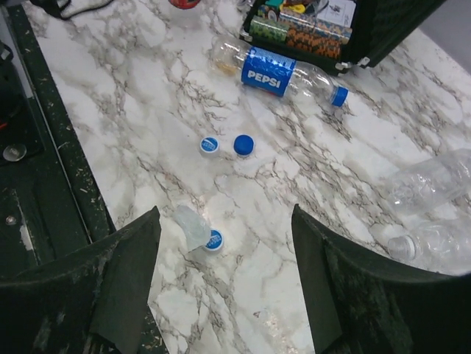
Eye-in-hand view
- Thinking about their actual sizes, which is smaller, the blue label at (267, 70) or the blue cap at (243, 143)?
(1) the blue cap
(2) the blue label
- 1
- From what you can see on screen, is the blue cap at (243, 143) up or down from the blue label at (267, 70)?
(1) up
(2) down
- 2
